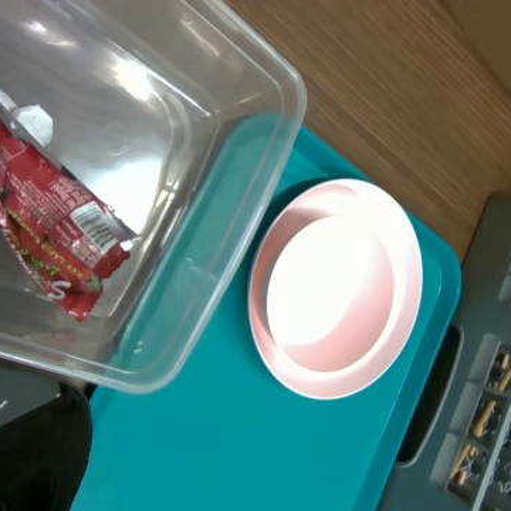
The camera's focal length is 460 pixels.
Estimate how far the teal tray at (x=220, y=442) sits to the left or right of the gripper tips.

Around 7.2 cm to the left.

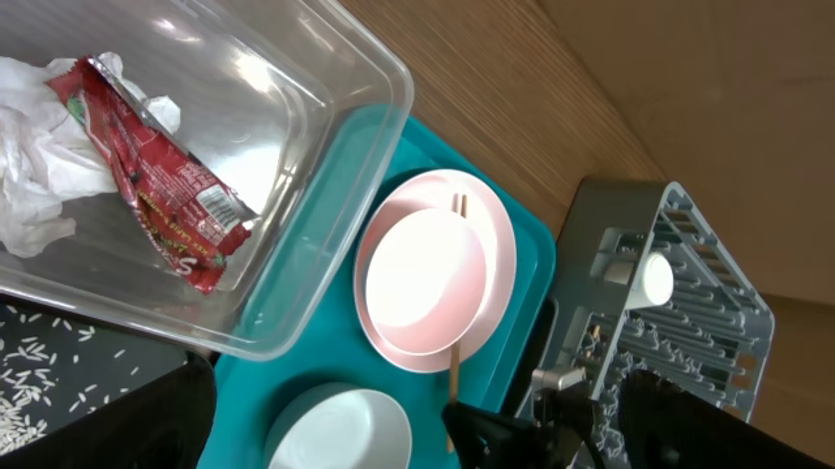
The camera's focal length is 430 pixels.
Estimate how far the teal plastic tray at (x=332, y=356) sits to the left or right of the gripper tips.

Around 7.3 cm to the left.

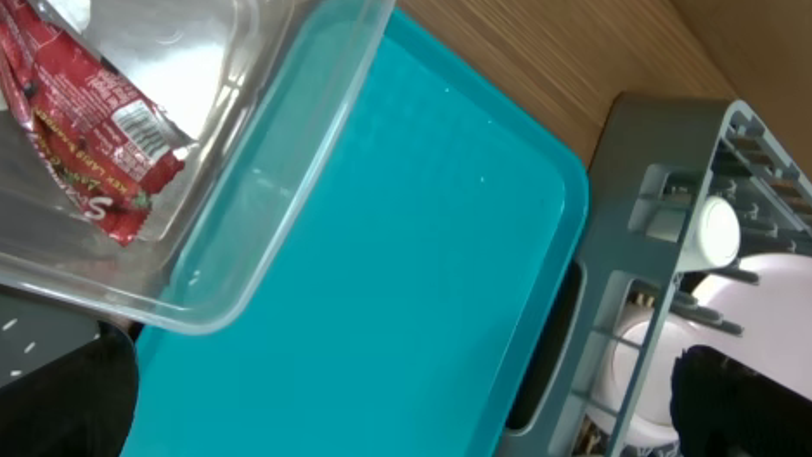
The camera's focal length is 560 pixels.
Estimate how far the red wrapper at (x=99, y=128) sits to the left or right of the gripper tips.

Around 14.3 cm to the left.

